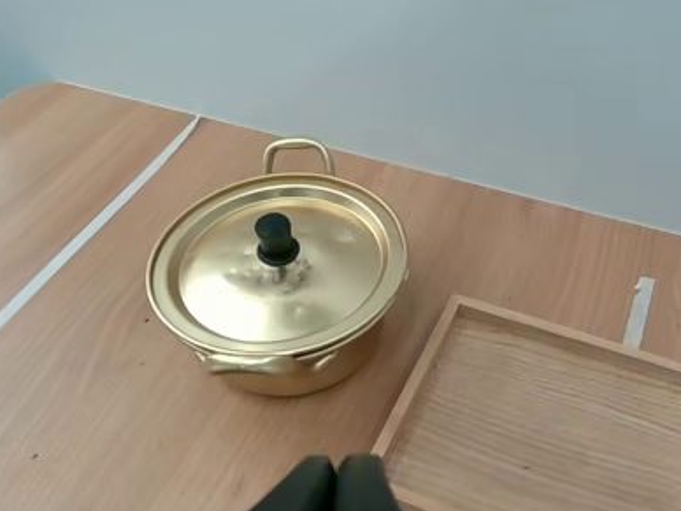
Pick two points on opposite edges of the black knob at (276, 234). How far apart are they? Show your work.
True size: about 3.4 cm
Edge pixels: (275, 213), (279, 265)
Size in the image = sqrt((279 - 275)^2 + (265 - 213)^2) = 52 px
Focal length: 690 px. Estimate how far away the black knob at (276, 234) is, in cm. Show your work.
Depth = focal length * true size / size in the image = 690 * 3.4 / 52 = 45.1 cm
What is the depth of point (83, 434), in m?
0.450
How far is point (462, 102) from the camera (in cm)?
55.6
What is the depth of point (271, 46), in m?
0.587
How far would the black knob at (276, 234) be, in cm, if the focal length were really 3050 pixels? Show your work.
Depth = focal length * true size / size in the image = 3050 * 3.4 / 52 = 199.4 cm
